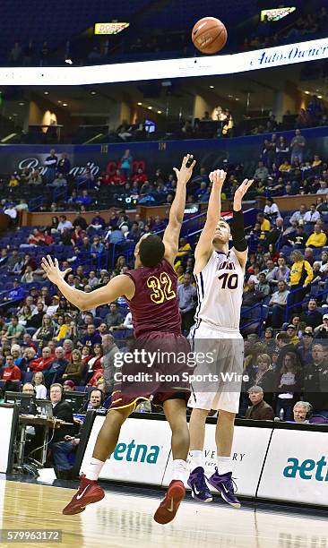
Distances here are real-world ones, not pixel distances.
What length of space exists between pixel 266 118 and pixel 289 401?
22176mm

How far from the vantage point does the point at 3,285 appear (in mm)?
26859

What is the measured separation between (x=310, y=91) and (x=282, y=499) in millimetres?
27906

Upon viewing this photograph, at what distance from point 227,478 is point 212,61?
2848 cm

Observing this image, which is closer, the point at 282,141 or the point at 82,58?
the point at 282,141

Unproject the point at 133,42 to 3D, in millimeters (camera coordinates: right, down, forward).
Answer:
(-1357, -10169, 38219)

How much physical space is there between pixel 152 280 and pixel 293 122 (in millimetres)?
26121

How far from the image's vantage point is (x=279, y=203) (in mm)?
26422

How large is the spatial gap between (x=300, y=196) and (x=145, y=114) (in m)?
16.4

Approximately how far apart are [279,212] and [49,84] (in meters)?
17.9

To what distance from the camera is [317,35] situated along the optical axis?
30.4 metres

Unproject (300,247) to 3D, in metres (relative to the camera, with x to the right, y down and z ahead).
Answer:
(3.14, -0.61, 20.02)

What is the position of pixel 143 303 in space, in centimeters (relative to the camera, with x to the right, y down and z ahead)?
(-15, 22, 668)

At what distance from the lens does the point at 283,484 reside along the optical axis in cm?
991

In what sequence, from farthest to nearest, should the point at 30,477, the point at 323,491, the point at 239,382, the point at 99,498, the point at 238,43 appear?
the point at 238,43, the point at 30,477, the point at 323,491, the point at 239,382, the point at 99,498

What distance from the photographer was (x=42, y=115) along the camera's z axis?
4228cm

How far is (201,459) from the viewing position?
26.0 ft

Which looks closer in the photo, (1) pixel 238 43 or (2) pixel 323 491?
(2) pixel 323 491

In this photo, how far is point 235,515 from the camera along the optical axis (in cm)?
835

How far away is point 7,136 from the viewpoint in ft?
137

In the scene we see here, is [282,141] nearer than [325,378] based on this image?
No

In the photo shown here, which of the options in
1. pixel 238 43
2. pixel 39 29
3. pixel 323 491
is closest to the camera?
pixel 323 491

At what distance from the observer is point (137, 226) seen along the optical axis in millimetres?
26156
